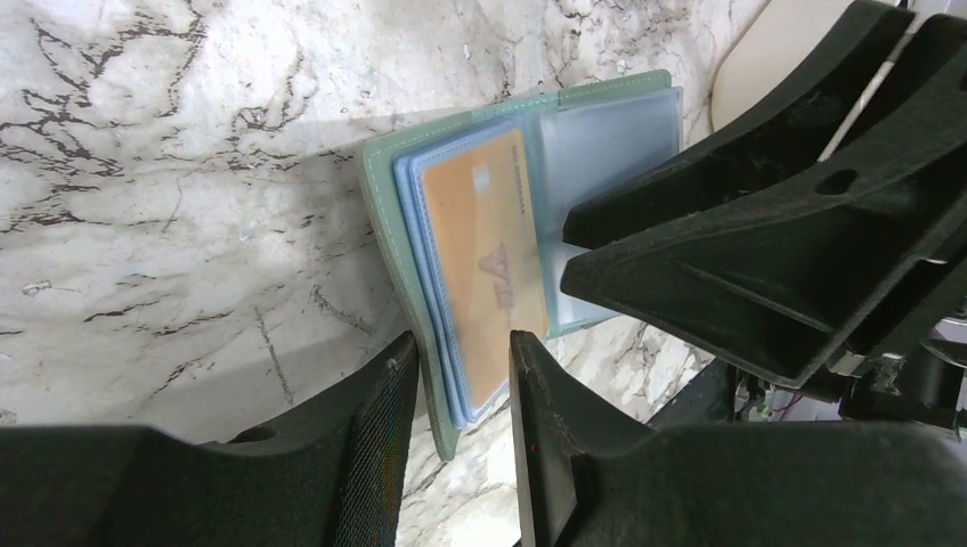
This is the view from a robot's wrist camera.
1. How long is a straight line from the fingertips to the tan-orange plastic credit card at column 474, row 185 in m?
0.049 meters.
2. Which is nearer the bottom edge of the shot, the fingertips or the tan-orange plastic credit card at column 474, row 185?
The fingertips.
